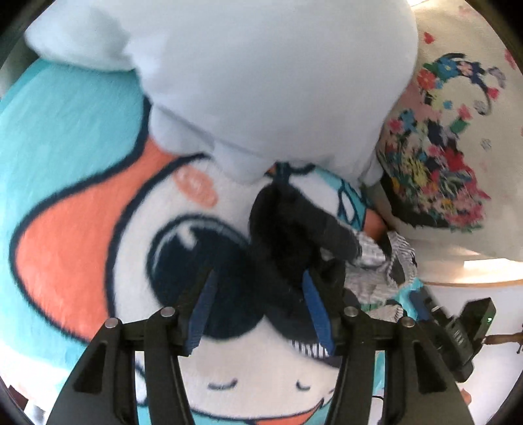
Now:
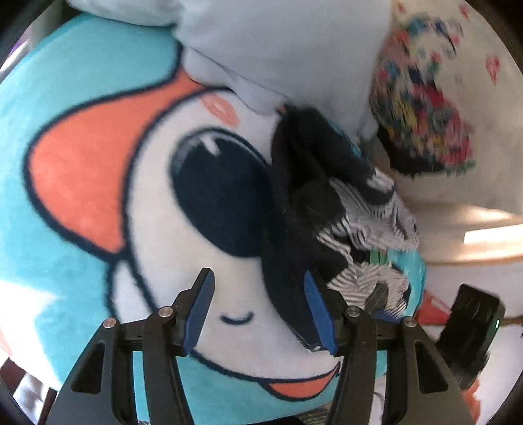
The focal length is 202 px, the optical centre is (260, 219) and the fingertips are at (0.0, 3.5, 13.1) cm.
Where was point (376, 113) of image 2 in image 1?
[381, 161]
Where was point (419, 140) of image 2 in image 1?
[426, 199]
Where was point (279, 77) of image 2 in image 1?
[267, 139]
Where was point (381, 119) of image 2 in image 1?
[386, 167]
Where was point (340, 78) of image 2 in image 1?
[342, 134]
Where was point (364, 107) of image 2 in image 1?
[369, 155]
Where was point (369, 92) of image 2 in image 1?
[376, 141]
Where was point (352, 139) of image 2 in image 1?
[353, 184]
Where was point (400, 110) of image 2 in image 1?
[409, 169]
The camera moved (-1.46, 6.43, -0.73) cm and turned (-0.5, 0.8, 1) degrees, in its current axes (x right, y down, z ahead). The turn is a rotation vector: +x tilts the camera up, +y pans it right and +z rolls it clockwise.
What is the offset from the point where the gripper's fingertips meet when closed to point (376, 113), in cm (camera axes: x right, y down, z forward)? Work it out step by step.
Match in image 1: (381, 161)
Lens distortion: too large to triangulate
Depth by eye ≈ 19.1 cm
Right of the camera ≈ 14.1 cm
Down from the camera ≈ -12.9 cm
Offset = (right, down, depth) − fingertips = (14.1, -12.9, 19.1) − (0.0, 3.5, 13.1) = (14.1, -16.4, 6.0) cm
Between the fingers? no
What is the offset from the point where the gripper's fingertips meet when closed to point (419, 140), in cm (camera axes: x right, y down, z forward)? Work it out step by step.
Match in image 1: (426, 199)
Lens distortion: too large to triangulate
Depth by eye ≈ 16.0 cm
Right of the camera ≈ 17.7 cm
Down from the camera ≈ -8.8 cm
Offset = (right, down, depth) − fingertips = (17.7, -8.8, 16.0) − (0.0, 3.5, 13.1) = (17.7, -12.3, 2.9) cm
Between the fingers? no
